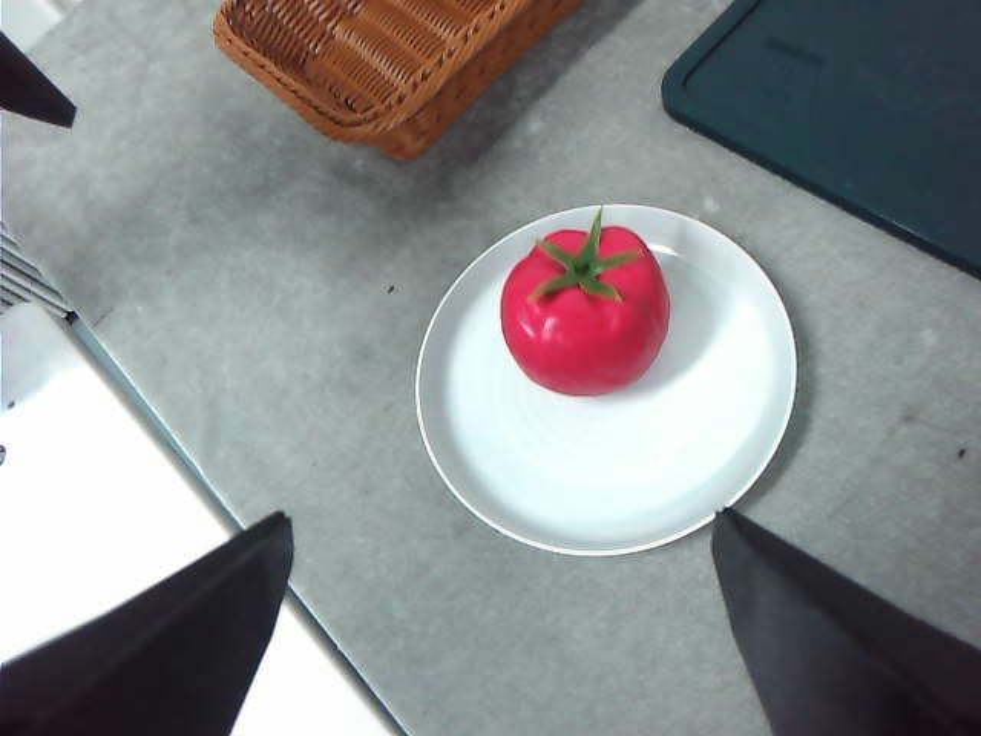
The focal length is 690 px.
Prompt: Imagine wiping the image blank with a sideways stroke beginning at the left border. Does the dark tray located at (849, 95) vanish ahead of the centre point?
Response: no

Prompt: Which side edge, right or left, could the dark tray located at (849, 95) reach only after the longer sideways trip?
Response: left

